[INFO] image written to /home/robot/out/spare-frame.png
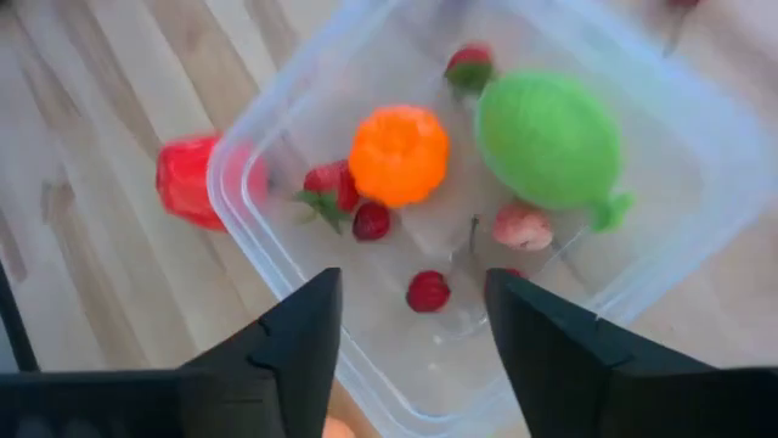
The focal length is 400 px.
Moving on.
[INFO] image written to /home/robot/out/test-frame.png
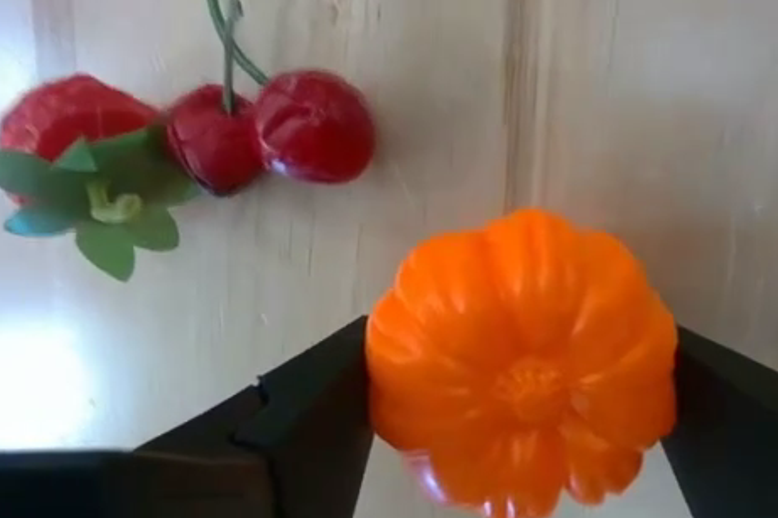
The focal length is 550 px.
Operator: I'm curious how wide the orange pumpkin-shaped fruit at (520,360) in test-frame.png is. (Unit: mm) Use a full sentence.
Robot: The width of the orange pumpkin-shaped fruit at (520,360) in test-frame.png is 52 mm.
